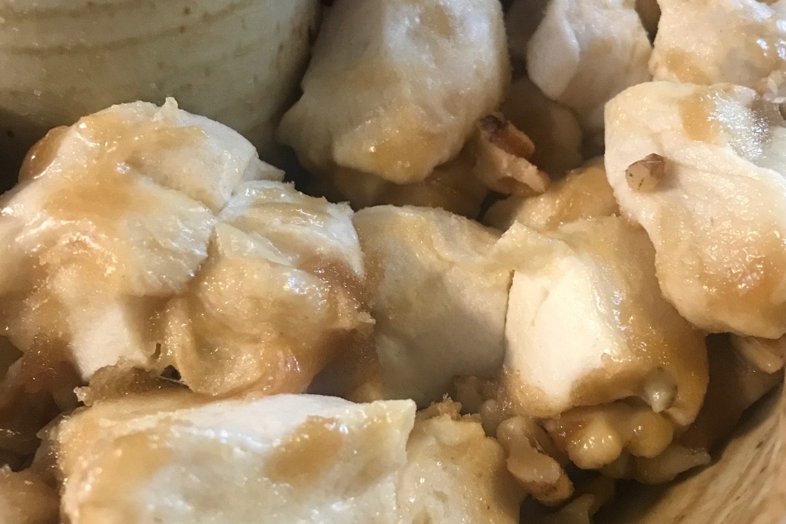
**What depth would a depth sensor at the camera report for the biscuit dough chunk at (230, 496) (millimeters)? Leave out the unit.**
179

